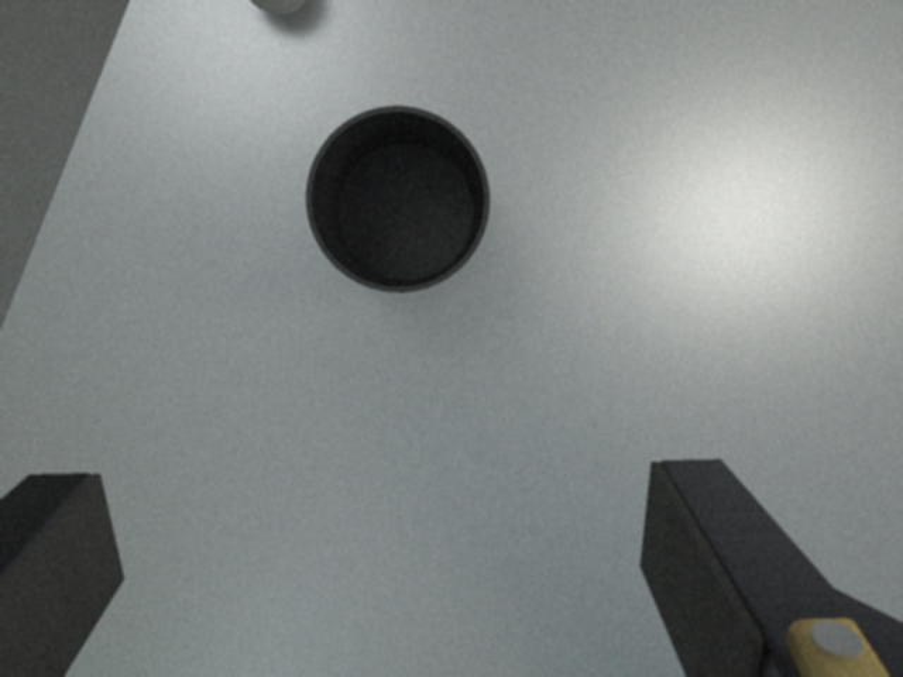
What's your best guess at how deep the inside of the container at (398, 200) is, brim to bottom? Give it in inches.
3.6
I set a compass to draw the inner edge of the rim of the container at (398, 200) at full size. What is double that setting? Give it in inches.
3.2
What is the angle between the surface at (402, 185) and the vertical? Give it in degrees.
90
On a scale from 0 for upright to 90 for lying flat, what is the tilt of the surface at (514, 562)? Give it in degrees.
90
